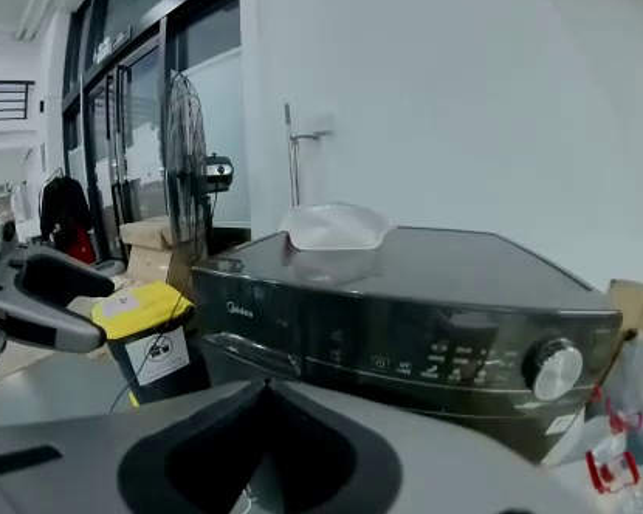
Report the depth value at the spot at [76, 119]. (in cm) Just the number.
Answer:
195.1
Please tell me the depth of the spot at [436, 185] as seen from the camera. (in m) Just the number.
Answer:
0.872
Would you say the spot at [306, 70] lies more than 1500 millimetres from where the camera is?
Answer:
no
